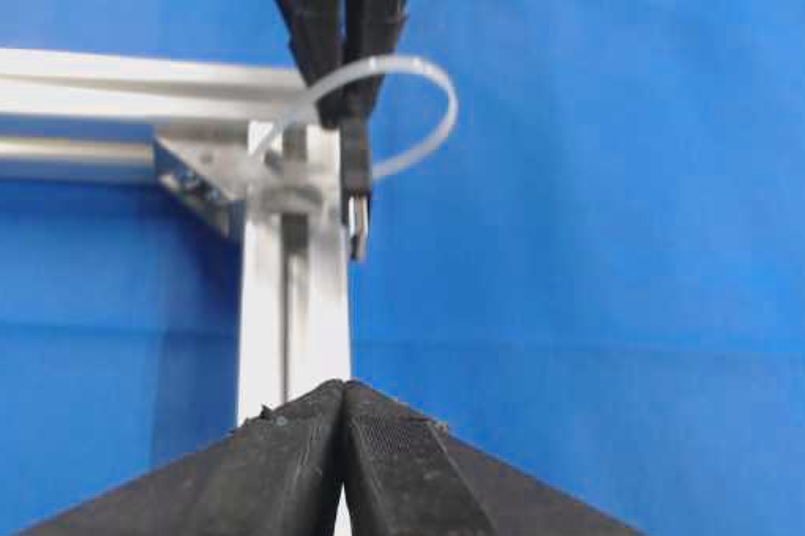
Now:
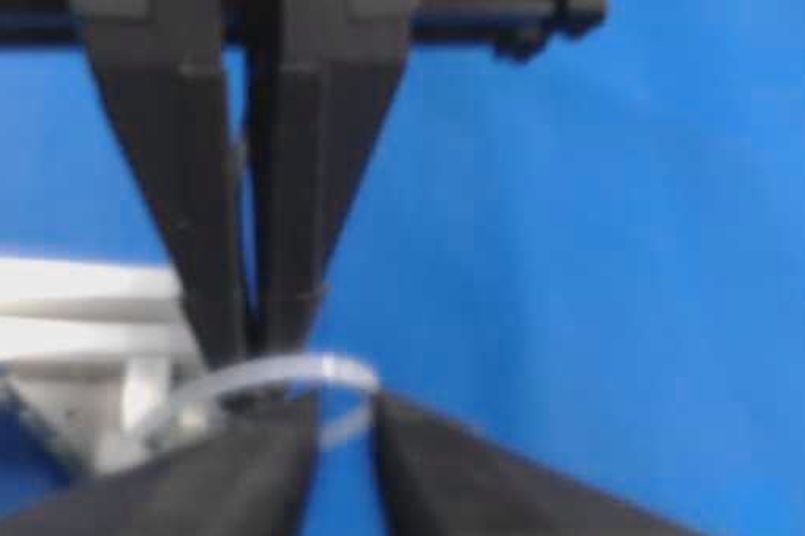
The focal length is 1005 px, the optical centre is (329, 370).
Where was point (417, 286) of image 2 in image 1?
[468, 113]
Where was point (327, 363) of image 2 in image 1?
[414, 61]
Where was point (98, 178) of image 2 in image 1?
[209, 35]
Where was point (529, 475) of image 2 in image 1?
on the gripper
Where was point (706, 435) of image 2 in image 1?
[708, 220]
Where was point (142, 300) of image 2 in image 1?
[258, 85]
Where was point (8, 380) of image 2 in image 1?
[156, 139]
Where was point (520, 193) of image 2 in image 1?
[550, 54]
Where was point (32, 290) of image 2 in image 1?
[173, 77]
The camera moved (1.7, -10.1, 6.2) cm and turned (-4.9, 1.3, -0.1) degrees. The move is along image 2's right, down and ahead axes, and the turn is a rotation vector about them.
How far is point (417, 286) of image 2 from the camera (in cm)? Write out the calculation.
Match in image 1: (468, 113)
Lens distortion: small
With the camera's turn undone = (468, 113) rotated by (4.9, -1.3, 0.1) degrees = (449, 20)
Shift in y = 20 - 286 = -266 px
Pixels from centre = 20 - 370 = -350 px
Depth = (focal length * move down - pixels from centre * move ahead) / shift = (1005 * (-10.1) - (-350) * 6.2) / (-266) = (-10150.5 - (-2170)) / (-266) = -7980.5 / (-266) = 30.0 cm
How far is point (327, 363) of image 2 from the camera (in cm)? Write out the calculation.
Match in image 1: (414, 61)
Lens distortion: small
With the camera's turn undone = (414, 61) rotated by (4.9, -1.3, 0.1) degrees = (394, -35)
Shift in y = -35 - 363 = -398 px
Pixels from centre = -35 - 370 = -405 px
Depth = (focal length * move down - pixels from centre * move ahead) / shift = (1005 * (-10.1) - (-405) * 6.2) / (-398) = (-10150.5 - (-2511)) / (-398) = -7639.5 / (-398) = 19.2 cm
